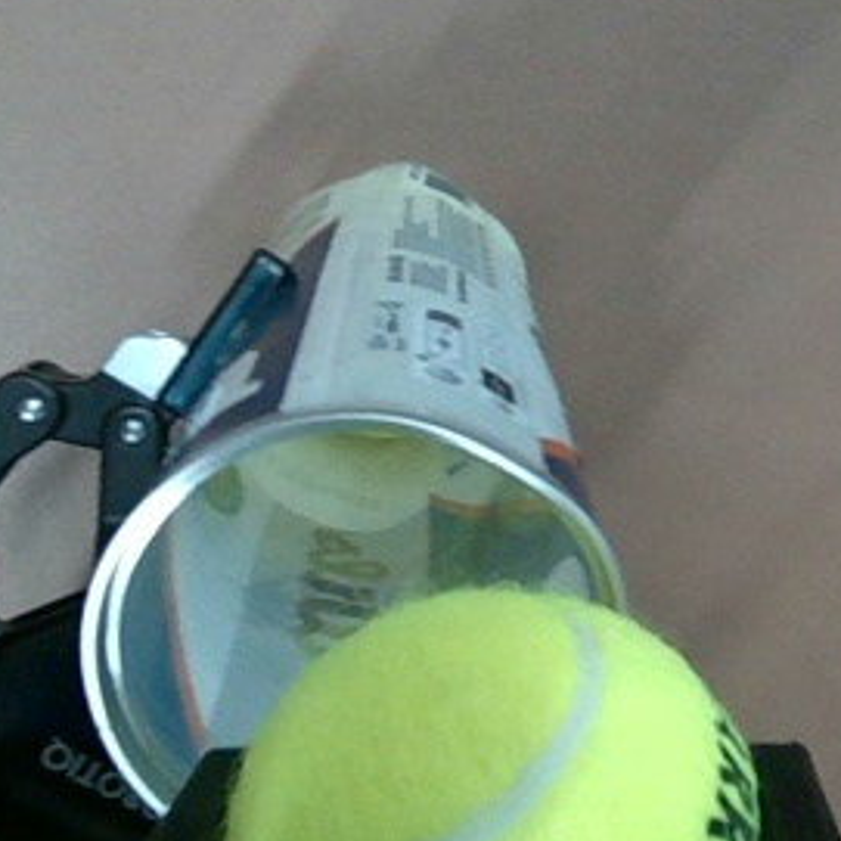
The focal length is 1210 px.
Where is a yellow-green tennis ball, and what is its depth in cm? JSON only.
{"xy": [491, 823], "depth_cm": 12.8}
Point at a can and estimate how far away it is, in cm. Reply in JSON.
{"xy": [373, 460], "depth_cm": 17.5}
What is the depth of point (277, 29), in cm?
33.5
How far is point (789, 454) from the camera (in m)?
0.405
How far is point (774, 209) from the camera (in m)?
0.375
